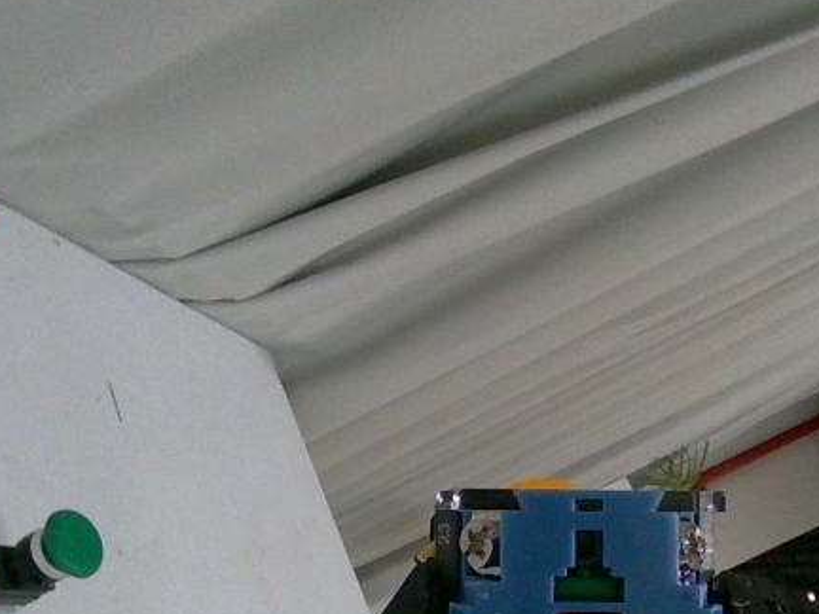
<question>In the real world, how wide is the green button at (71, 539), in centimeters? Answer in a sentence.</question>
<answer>Measured across, the green button at (71, 539) comes to 3.0 centimeters.</answer>
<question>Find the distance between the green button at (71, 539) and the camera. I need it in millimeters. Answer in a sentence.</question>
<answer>Along the camera's viewing axis, the green button at (71, 539) is 389 millimeters out.</answer>
